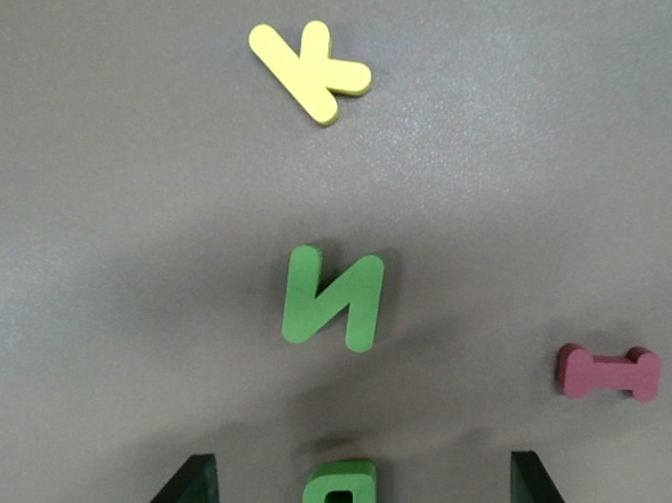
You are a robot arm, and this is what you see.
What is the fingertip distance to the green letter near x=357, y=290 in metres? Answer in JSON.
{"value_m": 0.057}

